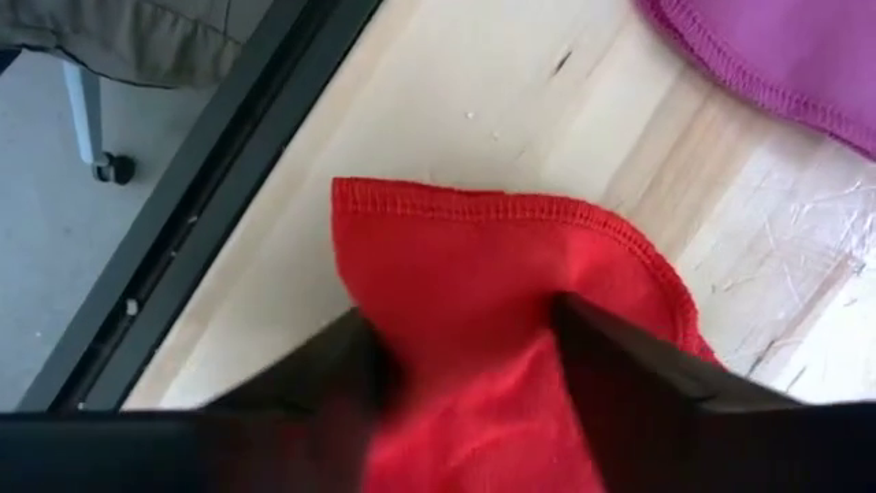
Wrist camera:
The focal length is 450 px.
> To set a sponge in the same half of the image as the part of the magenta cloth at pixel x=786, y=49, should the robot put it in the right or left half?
Right
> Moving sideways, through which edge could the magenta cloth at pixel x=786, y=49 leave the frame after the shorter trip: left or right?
Right
